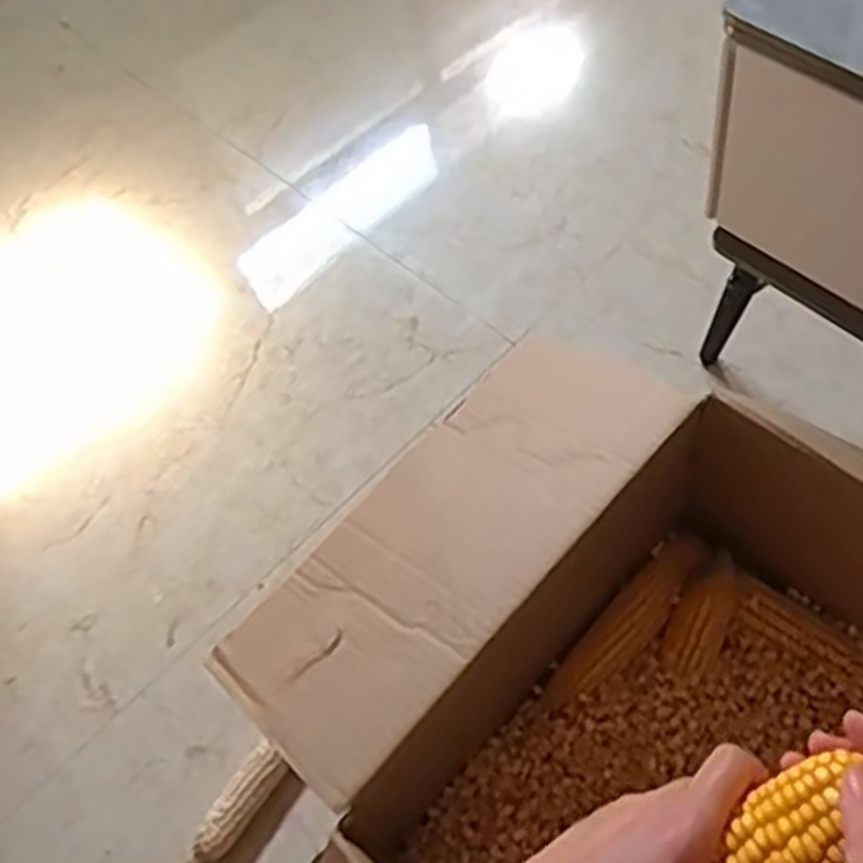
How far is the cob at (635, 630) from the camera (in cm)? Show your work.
Edges: (700, 539), (558, 706)
Physical size: about 19.6 cm
Size in pixels = sqrt((700 - 558)^2 + (706 - 539)^2) = 219 px
Focal length: about 970 px
Distance = focal length * physical size / size in pixels = 970 * 19.6 / 219 = 86.8 cm
